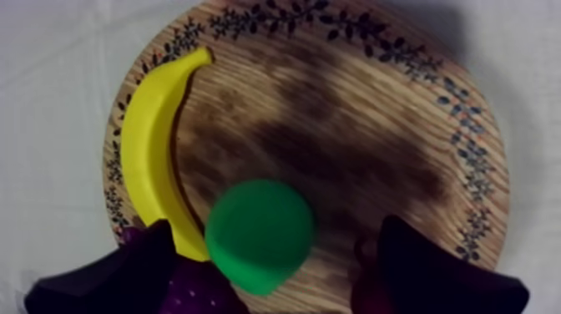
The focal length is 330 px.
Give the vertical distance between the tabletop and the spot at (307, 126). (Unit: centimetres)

Roughly 0.0 cm

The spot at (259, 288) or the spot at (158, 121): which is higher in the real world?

The spot at (259, 288)

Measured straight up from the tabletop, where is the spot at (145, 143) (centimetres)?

Roughly 3.3 cm

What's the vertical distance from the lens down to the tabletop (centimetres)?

Roughly 19.4 cm

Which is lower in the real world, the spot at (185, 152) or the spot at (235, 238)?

The spot at (185, 152)

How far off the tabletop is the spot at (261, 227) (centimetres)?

Roughly 4.9 cm

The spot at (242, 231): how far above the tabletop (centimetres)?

Roughly 5.4 cm

